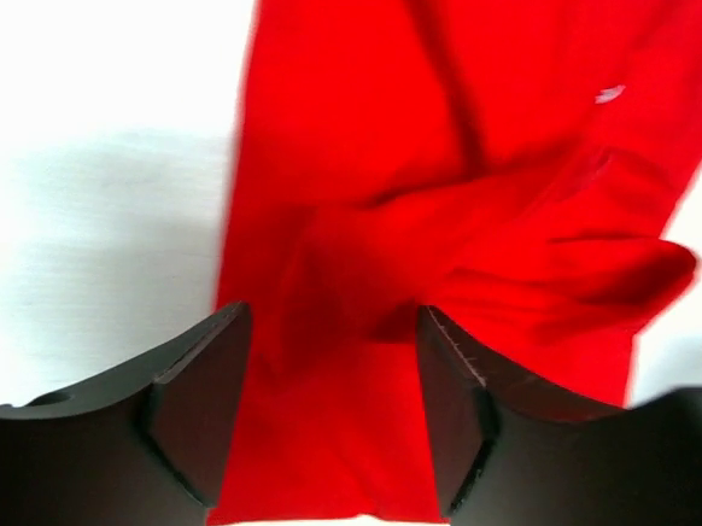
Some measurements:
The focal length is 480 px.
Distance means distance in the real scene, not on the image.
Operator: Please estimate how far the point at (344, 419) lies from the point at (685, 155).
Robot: 19.6cm
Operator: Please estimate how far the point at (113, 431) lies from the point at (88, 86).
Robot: 12.0cm
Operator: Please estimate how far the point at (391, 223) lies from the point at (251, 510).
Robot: 15.2cm
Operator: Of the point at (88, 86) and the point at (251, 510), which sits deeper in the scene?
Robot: The point at (251, 510)
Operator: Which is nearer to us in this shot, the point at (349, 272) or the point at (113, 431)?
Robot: The point at (113, 431)
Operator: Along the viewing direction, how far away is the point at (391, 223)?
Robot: 18.3cm
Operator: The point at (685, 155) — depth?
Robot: 21.2cm
